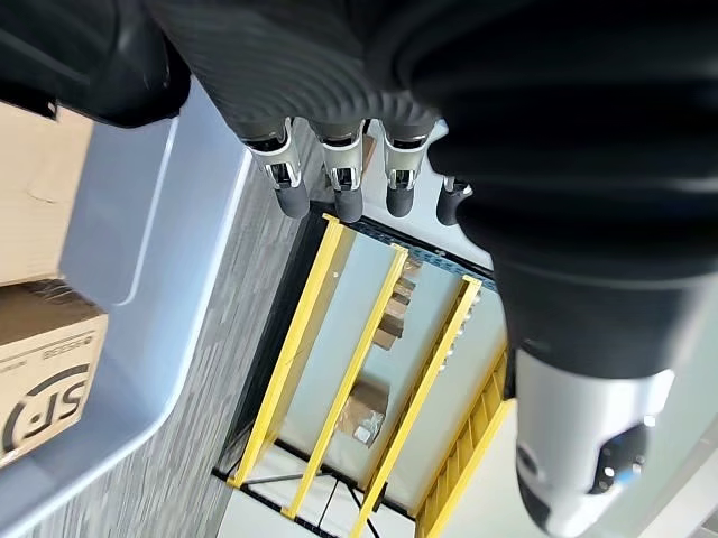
Input: How far from the surface at 415,72 is the surface at 173,186? Reply in plain English.
Output: About 292 millimetres apart.
Input: Tell me the distance from the viewpoint to the surface at 88,224. Reply in plain English.
Output: 289 millimetres or so.
Input: Depth reading at the surface at 173,186? Reply in plain English.
Output: It's about 293 millimetres away.
Input: Please tell me the depth of the surface at 107,250 as seen from the camera. Reply in plain English.
Output: 301 millimetres.
